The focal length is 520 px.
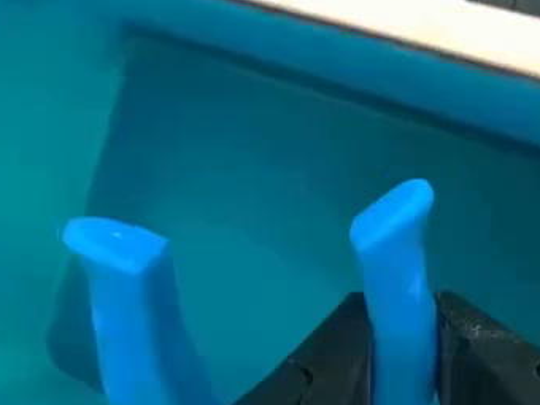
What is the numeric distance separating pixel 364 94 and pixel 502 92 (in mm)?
73

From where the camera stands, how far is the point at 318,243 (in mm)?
208

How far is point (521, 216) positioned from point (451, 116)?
42 mm

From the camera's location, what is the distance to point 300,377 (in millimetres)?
69

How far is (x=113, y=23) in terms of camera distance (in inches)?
9.59

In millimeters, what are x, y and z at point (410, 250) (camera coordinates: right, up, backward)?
(26, -9, -92)

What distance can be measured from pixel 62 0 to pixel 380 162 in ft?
0.458

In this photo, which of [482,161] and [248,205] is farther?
[248,205]

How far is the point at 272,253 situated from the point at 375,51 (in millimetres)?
102

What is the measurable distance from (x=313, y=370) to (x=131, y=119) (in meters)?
0.209

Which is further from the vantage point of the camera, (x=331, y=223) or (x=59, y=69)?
(x=59, y=69)

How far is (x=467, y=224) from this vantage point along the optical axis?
6.98 inches

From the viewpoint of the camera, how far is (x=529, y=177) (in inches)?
6.63

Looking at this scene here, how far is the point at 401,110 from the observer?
192mm

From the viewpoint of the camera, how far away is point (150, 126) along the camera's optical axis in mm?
253

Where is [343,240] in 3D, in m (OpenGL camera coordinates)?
(0.029, -0.015, -0.202)

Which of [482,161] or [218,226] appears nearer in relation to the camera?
[482,161]

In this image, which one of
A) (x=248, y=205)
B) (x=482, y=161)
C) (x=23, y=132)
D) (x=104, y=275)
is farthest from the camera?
(x=23, y=132)

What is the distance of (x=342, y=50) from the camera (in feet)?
0.498

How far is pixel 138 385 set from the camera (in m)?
0.104

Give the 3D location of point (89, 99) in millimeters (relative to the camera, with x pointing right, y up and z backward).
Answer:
(-80, 47, -258)

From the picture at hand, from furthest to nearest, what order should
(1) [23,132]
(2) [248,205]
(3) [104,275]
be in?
(1) [23,132] → (2) [248,205] → (3) [104,275]

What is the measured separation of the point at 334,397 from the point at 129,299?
51mm
